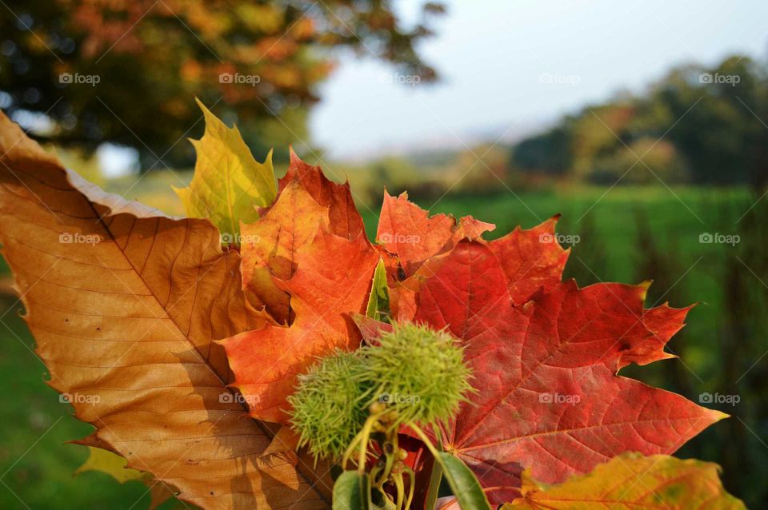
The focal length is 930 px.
- the red maple leaf near 546,363 z distance from camera: 350 millimetres
- the green leaf near 226,179 camera depth: 403 millimetres
- the spiky husk near 331,404 distance from lens: 313 millimetres
